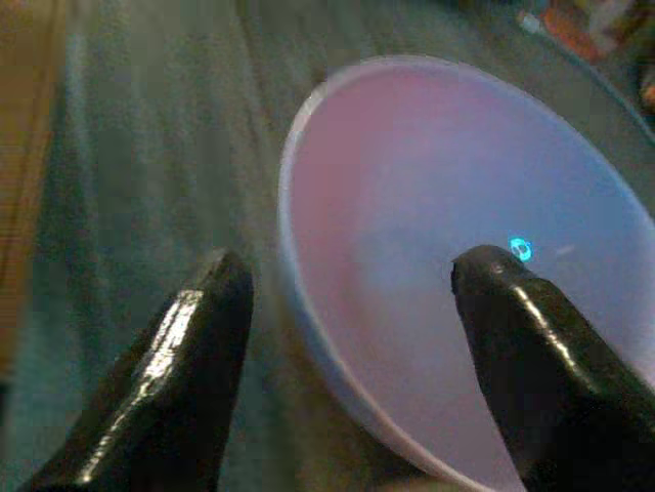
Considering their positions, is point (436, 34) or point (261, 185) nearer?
point (261, 185)

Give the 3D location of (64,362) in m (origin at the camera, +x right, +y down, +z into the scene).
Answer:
(-0.075, 0.035, 0.118)

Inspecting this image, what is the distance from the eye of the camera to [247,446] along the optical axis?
0.12m

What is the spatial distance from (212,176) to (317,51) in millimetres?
107

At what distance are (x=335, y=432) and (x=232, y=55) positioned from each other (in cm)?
17.4

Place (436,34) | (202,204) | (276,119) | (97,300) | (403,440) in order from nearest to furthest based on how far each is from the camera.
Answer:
1. (403,440)
2. (97,300)
3. (202,204)
4. (276,119)
5. (436,34)

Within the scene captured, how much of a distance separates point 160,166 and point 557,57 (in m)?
0.32

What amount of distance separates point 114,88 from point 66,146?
0.115ft

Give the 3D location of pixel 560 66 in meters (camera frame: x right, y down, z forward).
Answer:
(0.182, -0.136, 0.323)

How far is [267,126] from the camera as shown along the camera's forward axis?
190 mm

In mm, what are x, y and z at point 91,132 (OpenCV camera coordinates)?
(-90, -41, 158)

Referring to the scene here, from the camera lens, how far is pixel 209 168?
6.64 inches

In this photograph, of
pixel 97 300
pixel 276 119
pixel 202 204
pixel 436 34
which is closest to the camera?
pixel 97 300

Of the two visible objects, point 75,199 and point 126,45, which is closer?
point 75,199

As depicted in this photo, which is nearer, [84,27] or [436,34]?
[84,27]

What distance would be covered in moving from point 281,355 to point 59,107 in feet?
0.41

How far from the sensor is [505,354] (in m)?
0.08

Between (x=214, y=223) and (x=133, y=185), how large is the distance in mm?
33

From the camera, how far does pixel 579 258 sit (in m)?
0.18

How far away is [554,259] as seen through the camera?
18.0 cm

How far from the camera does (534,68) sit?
1.019 feet

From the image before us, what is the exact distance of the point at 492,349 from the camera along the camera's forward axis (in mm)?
81

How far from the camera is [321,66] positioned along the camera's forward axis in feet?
0.73
